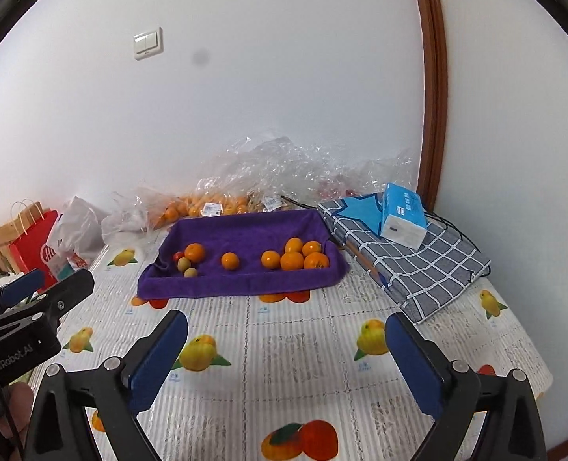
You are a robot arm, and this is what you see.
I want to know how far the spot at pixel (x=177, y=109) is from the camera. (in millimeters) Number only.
560
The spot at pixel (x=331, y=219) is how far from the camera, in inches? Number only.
19.2
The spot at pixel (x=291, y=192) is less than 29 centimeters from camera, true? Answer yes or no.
no
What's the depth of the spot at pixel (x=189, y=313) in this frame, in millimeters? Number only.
352
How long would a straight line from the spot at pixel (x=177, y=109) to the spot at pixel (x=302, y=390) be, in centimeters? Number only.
68.9
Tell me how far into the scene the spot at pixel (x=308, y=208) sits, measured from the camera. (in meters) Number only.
0.572
